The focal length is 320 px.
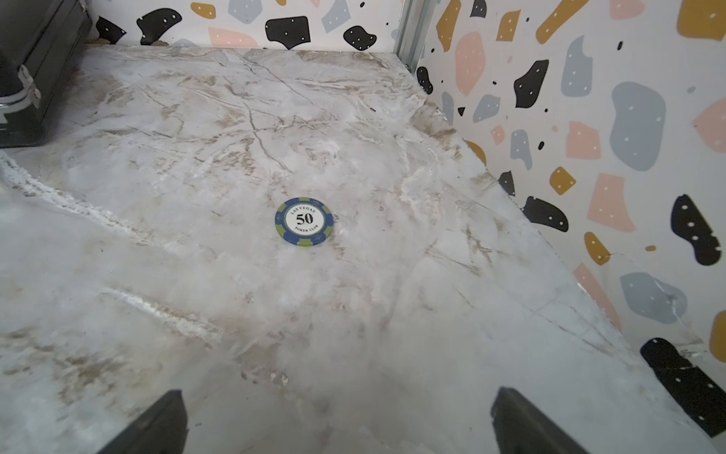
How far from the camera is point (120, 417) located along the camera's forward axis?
129 millimetres

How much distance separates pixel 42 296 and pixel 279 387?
0.13 m

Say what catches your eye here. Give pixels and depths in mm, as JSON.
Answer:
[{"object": "poker chip", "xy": [304, 222], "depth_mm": 216}]

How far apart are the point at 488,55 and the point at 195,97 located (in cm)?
30.9

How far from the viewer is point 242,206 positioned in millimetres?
214

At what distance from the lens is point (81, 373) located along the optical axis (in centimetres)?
13.5

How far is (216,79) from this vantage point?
0.30m

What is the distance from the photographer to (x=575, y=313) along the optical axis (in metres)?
0.22

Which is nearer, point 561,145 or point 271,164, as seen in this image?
point 271,164

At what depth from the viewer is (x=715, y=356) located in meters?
0.22

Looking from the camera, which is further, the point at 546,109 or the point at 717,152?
the point at 546,109

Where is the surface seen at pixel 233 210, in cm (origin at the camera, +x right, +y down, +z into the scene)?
(-8.9, -1.0, 21.1)

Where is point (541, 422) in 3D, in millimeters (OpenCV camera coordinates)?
(43, 45, 81)

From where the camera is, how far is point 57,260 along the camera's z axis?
0.16 m

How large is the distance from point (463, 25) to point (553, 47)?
12.8 centimetres

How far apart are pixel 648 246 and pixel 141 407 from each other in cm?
33.4

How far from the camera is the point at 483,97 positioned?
0.37 m
